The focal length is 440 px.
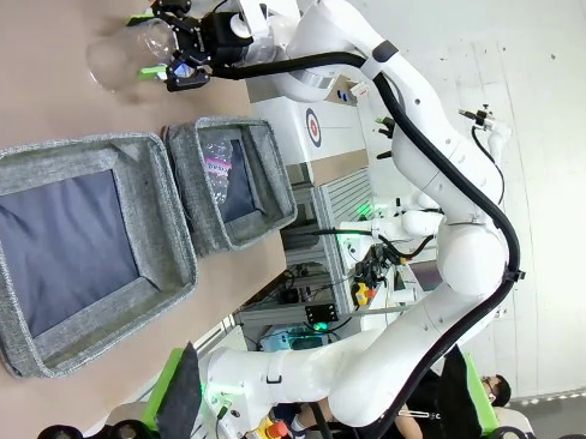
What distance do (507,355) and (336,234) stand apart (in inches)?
72.17

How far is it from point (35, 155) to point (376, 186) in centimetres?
220.3

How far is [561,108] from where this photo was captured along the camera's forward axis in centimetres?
225.6

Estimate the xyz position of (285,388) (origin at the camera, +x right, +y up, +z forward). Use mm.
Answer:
(-16, -337, 830)

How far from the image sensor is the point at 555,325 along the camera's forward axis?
2540 millimetres

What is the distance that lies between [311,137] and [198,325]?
1.001m

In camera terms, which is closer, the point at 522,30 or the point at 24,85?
the point at 24,85

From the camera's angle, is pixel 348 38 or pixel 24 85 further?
pixel 348 38

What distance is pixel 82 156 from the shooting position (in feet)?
1.661

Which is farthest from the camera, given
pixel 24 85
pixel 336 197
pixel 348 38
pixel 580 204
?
pixel 580 204

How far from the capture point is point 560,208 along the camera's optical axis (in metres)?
2.384

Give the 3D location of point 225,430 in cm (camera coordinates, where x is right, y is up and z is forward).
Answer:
(-15.1, -46.1, 87.7)

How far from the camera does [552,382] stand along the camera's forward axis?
261.4 centimetres

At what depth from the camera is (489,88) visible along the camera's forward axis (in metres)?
2.375

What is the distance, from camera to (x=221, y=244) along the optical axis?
67.8cm

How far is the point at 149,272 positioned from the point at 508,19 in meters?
2.584

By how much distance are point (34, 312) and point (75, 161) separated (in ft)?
0.632

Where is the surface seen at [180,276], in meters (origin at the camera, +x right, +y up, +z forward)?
(-0.156, -0.078, 0.588)

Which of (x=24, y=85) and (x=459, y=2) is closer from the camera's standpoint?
(x=24, y=85)

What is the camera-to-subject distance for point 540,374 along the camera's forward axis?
8.662ft

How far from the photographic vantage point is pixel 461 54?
238.2cm

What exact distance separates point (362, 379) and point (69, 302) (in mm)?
496

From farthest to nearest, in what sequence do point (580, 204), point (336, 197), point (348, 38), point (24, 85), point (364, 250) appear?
point (580, 204) → point (364, 250) → point (336, 197) → point (348, 38) → point (24, 85)
